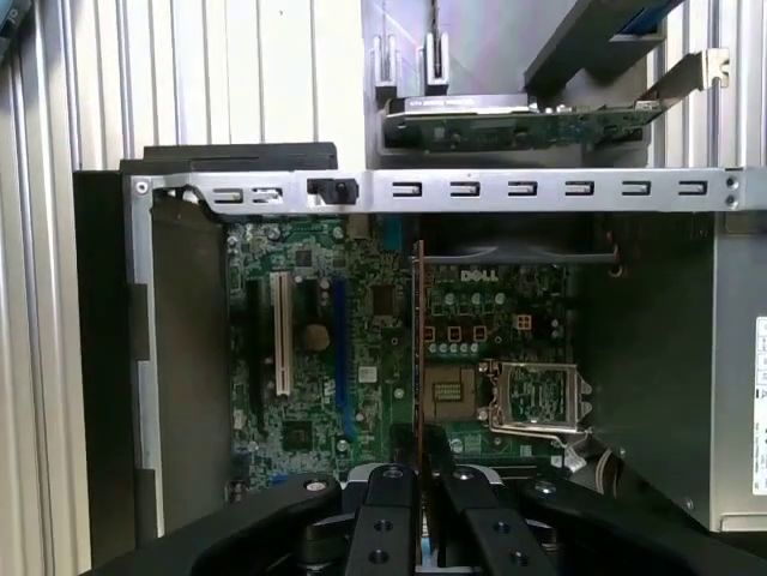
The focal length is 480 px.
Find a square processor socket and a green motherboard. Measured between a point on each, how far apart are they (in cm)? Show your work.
Square processor socket: at (448, 384), depth ≈ 34.4 cm
Green motherboard: at (315, 405), depth ≈ 34.7 cm
Difference across the image ≈ 9.8 cm
Depth difference = 34.7 - 34.4 = 0.3 cm
Total distance = sqrt(difference across the image^2 + depth difference^2) = sqrt(9.8^2 + 0.3^2) = 9.8 cm
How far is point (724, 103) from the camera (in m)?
0.345
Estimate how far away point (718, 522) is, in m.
0.204
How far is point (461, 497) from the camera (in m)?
0.103
